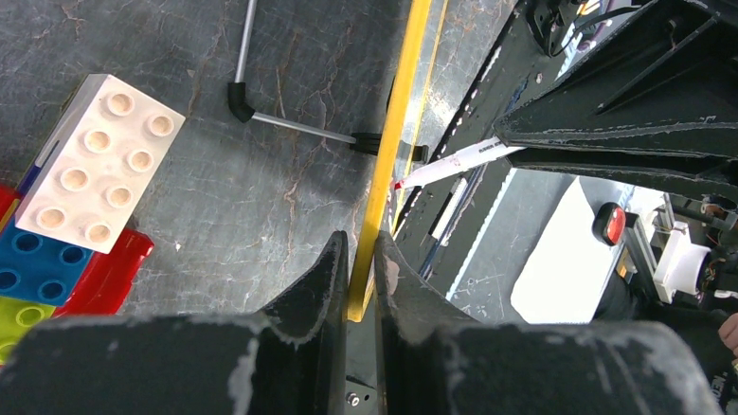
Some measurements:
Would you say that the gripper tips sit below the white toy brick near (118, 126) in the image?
Yes.
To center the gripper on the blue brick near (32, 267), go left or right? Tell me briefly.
Going by the photo, left.
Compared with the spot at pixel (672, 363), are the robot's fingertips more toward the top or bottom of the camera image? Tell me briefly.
The robot's fingertips are closer to the top edge than the spot at pixel (672, 363).
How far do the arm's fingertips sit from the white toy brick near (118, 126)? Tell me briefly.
Roughly 10.2 cm.
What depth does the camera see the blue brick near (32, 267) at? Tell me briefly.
Around 16.1 cm.
